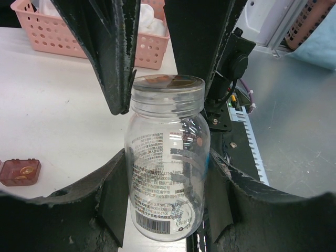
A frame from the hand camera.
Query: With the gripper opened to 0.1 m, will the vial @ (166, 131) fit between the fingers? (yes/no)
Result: yes
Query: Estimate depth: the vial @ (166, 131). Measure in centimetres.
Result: approximately 10 cm
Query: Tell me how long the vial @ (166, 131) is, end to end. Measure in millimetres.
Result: approximately 95 mm
